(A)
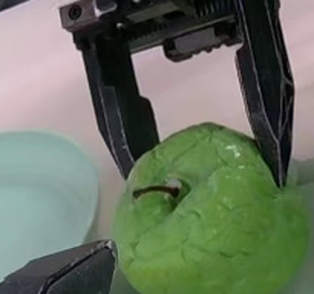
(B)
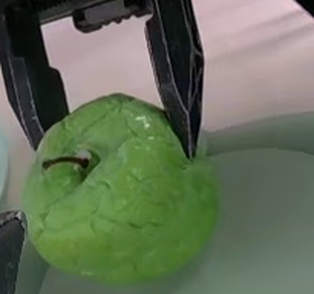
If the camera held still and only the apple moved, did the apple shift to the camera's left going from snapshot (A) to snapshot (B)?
yes

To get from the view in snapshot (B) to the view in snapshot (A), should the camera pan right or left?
left

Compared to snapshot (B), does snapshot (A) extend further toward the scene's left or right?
left

